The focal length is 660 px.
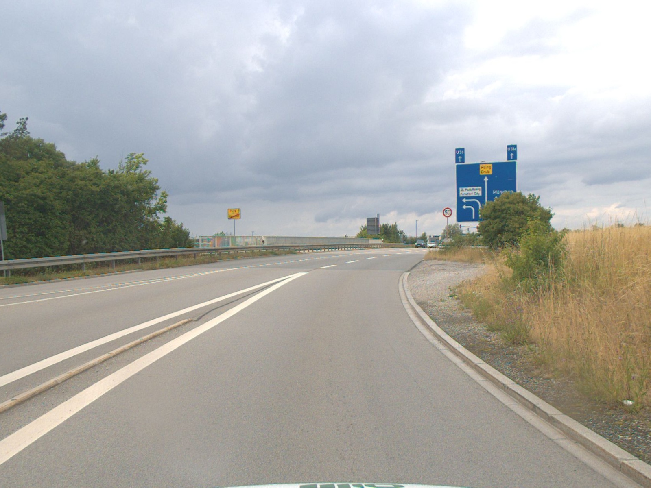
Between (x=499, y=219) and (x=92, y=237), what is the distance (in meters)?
20.3

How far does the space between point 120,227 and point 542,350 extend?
30.5 meters

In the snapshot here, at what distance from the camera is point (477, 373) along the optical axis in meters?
7.80

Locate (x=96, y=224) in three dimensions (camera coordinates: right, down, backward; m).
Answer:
(-11.90, -0.96, -33.93)

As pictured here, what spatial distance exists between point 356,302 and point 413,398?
9.78 metres

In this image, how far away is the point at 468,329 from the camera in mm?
11017

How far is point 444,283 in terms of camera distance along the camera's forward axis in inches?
807

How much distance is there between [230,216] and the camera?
42173 mm

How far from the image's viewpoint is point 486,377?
25.1 feet

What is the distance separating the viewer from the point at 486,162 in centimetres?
4063

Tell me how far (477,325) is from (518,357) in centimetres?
307

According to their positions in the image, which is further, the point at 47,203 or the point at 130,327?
the point at 47,203

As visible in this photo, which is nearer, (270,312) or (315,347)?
(315,347)

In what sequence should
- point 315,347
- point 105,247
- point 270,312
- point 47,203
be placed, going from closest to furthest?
1. point 315,347
2. point 270,312
3. point 47,203
4. point 105,247

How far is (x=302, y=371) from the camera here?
25.9 ft

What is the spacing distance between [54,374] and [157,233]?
32.1 metres

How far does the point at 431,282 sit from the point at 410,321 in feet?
27.9

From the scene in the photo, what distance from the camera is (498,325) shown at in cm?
1060

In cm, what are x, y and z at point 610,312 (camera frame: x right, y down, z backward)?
(410, 93, -949)

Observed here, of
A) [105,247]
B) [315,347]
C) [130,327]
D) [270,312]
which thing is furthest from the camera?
[105,247]

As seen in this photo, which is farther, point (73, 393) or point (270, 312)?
point (270, 312)

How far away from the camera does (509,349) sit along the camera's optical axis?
29.6 ft

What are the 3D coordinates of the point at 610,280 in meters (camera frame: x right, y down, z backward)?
(5.02, 0.61, -11.63)
